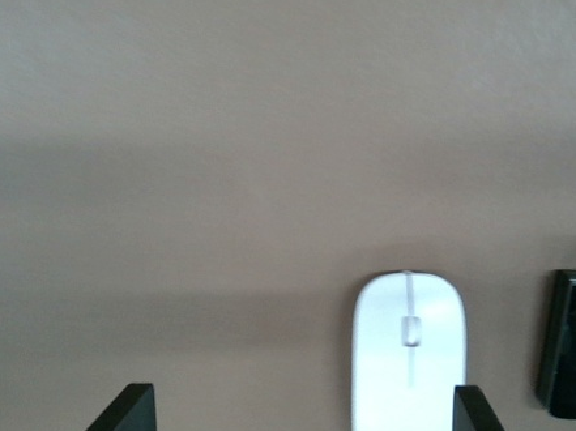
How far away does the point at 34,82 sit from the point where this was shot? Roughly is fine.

Approx. 253 mm

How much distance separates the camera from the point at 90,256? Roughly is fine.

Approx. 269 mm

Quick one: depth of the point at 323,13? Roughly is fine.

Approx. 238 mm

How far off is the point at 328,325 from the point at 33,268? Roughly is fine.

Approx. 156 mm

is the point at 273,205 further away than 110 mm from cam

Yes

